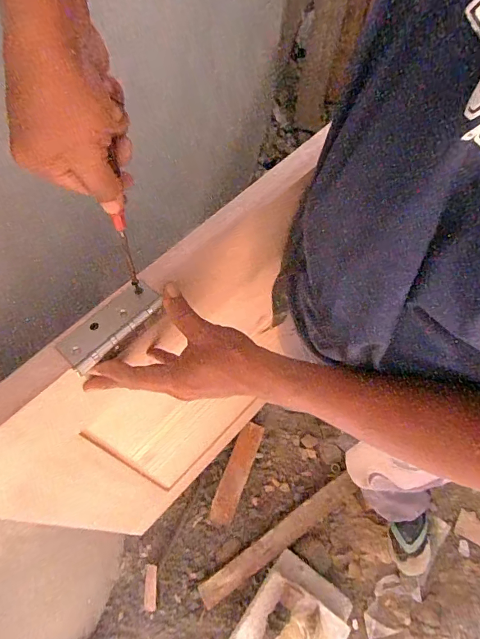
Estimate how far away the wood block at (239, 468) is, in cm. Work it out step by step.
Endpoints: (255, 423), (216, 526)
Physical size ~ 31.5 cm
Apparent size = sqrt((255 - 216)**2 + (526 - 423)**2) = 110 px
Focal length ~ 420 px
Distance from the camera = focal length * physical size / apparent size = 420 * 31.5 / 110 = 120.3 cm
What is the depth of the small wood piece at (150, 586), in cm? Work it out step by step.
Endpoints: (151, 564), (149, 614)
Physical size ~ 12.9 cm
Apparent size = sqrt((151 - 149)**2 + (614 - 564)**2) = 50 px
Distance from the camera = focal length * physical size / apparent size = 420 * 12.9 / 50 = 108.4 cm
